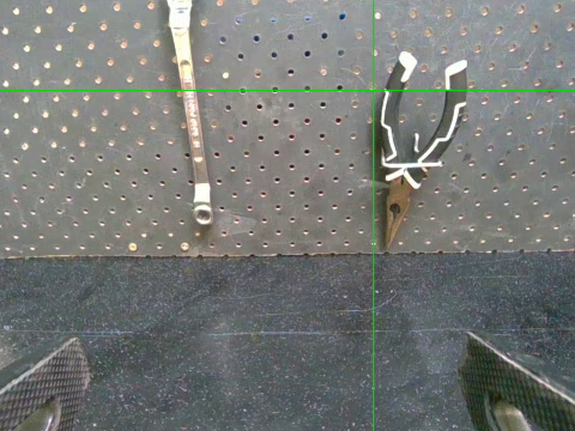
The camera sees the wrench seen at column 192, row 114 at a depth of 0.30m.
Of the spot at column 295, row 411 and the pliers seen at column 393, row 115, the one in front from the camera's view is the spot at column 295, row 411.
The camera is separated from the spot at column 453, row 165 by 0.34m.
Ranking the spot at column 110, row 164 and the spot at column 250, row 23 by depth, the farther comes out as the spot at column 110, row 164.
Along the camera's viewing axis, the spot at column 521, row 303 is 0.32m out.
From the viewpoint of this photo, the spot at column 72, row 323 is 0.30m away.
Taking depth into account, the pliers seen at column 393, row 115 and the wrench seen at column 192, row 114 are 0.16m apart.
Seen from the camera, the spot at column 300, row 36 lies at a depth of 0.29m.
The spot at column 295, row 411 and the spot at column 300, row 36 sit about 0.26m from each other.
